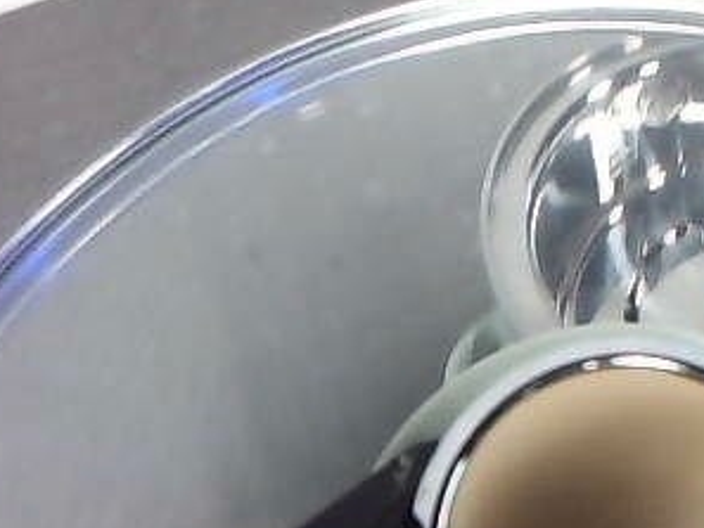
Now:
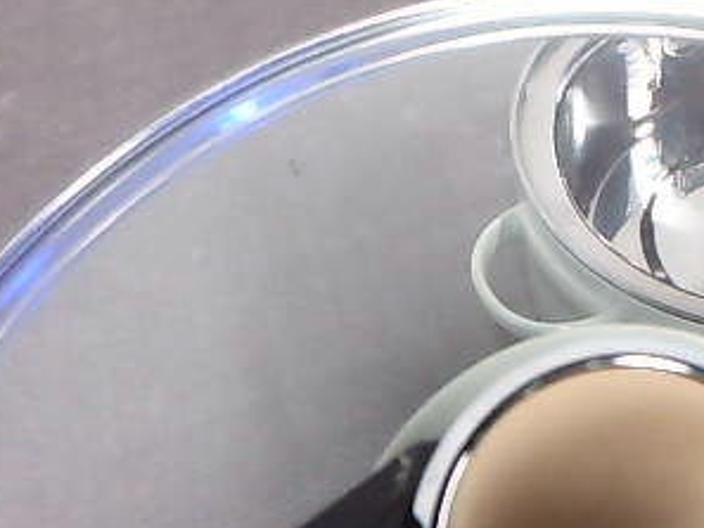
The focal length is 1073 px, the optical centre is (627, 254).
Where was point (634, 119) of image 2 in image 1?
[610, 201]
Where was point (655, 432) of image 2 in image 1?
moved
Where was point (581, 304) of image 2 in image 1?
hidden
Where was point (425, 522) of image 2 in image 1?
on the gripper
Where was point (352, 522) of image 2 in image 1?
on the gripper
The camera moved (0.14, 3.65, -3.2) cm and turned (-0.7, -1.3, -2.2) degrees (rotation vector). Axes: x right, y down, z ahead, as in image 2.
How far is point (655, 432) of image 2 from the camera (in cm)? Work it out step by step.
In image 1: it moved, so can't triangulate
Depth ≈ 10.7 cm
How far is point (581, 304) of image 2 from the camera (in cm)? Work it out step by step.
In image 1: hidden, so can't triangulate
Depth ≈ 42.9 cm
